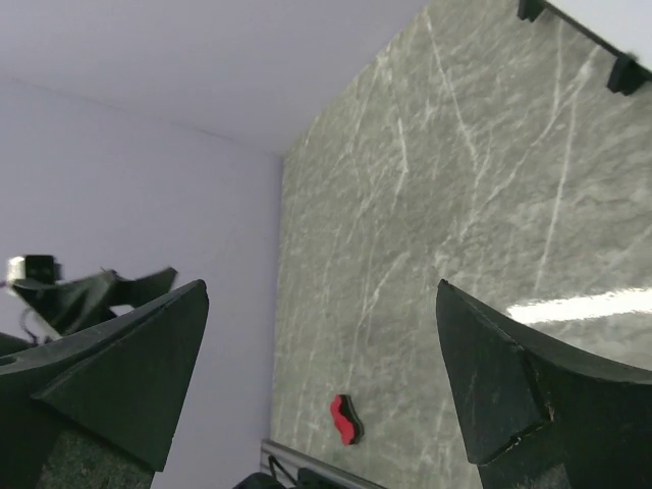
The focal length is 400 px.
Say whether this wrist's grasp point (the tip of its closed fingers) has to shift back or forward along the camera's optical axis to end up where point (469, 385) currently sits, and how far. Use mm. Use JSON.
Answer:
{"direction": "back", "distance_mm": 36}

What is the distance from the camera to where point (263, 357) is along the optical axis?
0.922 m

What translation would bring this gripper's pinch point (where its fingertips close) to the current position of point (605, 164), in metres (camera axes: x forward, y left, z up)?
(0.206, -0.249, 0.089)

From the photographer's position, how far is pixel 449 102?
54.2cm

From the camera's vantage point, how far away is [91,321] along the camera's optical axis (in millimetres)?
404

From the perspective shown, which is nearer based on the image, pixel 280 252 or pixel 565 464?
pixel 565 464

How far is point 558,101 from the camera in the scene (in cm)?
40.3

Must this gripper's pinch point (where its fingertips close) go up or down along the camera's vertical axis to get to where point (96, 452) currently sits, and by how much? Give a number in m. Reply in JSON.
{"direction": "down", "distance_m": 0.025}

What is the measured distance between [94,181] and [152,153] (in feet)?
0.461

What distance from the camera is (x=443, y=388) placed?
1.549 feet

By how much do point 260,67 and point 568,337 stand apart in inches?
27.45

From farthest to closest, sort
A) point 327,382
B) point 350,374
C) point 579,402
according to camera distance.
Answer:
point 327,382 > point 350,374 > point 579,402

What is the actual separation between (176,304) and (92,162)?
88.5 centimetres

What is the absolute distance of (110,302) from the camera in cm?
41.0

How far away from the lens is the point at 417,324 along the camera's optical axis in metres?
0.529

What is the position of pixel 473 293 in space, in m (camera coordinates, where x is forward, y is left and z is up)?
(0.458, -0.159, -0.059)

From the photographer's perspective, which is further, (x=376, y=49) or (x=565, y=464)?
(x=376, y=49)

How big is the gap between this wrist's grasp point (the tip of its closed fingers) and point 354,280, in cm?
52.8

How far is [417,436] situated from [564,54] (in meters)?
0.464

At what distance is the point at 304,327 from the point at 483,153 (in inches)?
19.38

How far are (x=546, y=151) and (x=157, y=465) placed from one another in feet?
1.406

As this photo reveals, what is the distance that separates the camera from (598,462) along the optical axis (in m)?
0.061

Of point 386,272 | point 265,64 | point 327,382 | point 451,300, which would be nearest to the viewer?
point 451,300

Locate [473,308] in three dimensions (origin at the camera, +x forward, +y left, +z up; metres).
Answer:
(0.114, -0.040, -0.019)

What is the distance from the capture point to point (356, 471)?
58.9 centimetres

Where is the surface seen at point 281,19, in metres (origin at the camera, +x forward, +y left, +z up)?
(0.669, 0.089, 0.376)

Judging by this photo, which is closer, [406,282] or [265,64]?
[406,282]
